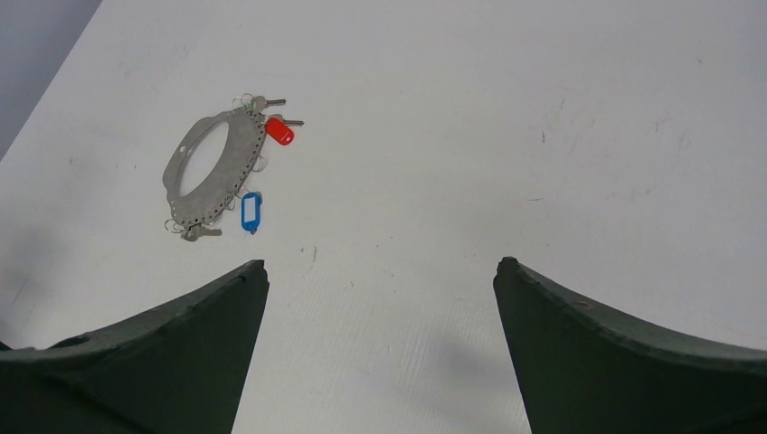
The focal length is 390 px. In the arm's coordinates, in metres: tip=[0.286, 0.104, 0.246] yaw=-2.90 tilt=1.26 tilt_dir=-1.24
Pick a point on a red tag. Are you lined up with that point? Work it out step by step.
Red tag: at (278, 130)
Going straight down, the gripper lands at: (455, 326)
Offset right in the picture ≈ -0.203 m
Offset up in the picture ≈ 0.246 m
Picture right, in the arm's axes = (cos(yaw), sin(yaw)) = (cos(-2.90), sin(-2.90)) = (-0.971, -0.239)
Picture up, in the arm's axes = (-sin(yaw), cos(yaw)) = (0.239, -0.971)
Move = offset right × picture right + offset up × picture up = -0.203 × (-0.971, -0.239) + 0.246 × (0.239, -0.971) = (0.256, -0.190) m
New position = tip + move = (0.286, 0.104) + (0.256, -0.190) = (0.542, -0.086) m
Distance to move = √(0.256² + (-0.190)²) = 0.319 m
Lined up (within 0.02 m)? 0.319 ≥ 0.02, so no
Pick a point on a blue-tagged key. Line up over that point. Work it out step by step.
Blue-tagged key: at (251, 199)
Going straight down, the gripper lands at: (455, 326)
Offset right in the picture ≈ -0.230 m
Offset up in the picture ≈ 0.154 m
Picture right, in the arm's axes = (cos(yaw), sin(yaw)) = (cos(-2.90), sin(-2.90)) = (-0.971, -0.239)
Picture up, in the arm's axes = (-sin(yaw), cos(yaw)) = (0.239, -0.971)
Move = offset right × picture right + offset up × picture up = -0.230 × (-0.971, -0.239) + 0.154 × (0.239, -0.971) = (0.260, -0.095) m
New position = tip + move = (0.286, 0.104) + (0.260, -0.095) = (0.546, 0.009) m
Distance to move = √(0.260² + (-0.095)²) = 0.277 m
Lined up before moving (within 0.02 m)? 0.277 ≥ 0.02, so no
